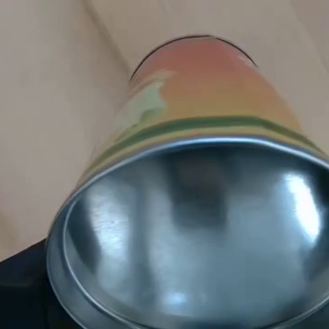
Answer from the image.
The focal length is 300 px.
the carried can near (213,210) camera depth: 7.6 centimeters
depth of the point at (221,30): 16.3 centimeters
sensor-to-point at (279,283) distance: 7.7 centimeters
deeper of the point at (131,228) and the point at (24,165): the point at (24,165)
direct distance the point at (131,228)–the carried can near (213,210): 2.2 centimeters
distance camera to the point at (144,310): 7.7 centimeters
